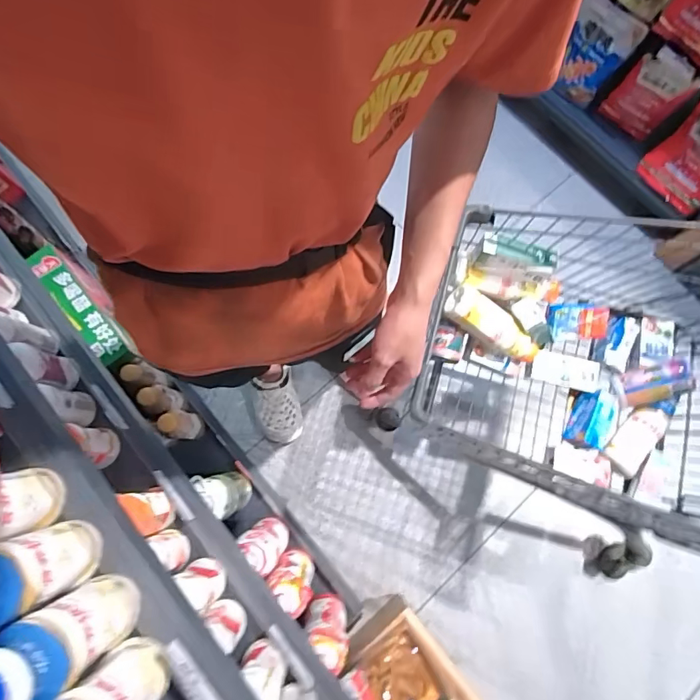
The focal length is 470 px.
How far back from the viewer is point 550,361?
3.058 ft

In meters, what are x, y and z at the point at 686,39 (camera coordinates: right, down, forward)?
(0.837, -0.773, 1.110)

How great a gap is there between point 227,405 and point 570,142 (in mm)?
1441

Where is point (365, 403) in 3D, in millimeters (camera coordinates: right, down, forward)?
(19, 62, 560)

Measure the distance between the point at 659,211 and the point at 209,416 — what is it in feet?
4.871

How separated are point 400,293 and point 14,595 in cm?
42.5

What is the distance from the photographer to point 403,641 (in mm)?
1067

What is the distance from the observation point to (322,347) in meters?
0.592

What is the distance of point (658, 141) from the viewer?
54.52 inches

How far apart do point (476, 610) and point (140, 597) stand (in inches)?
39.99

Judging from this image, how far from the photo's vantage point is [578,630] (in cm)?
127.5

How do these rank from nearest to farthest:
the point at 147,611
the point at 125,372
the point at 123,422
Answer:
1. the point at 147,611
2. the point at 123,422
3. the point at 125,372

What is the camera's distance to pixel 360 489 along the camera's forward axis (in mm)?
1317

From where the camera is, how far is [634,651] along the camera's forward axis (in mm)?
1285

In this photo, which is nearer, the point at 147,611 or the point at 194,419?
the point at 147,611

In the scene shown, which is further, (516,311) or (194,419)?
(194,419)

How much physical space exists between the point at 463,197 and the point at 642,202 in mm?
1361

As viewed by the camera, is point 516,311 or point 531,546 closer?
point 516,311

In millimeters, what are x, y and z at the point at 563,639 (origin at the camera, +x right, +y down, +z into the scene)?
(565, 761, 1267)

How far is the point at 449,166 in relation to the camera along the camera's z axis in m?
0.432

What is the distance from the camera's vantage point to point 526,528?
1.284 metres

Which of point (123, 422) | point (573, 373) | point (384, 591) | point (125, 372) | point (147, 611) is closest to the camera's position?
point (147, 611)

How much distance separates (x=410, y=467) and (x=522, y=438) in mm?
455
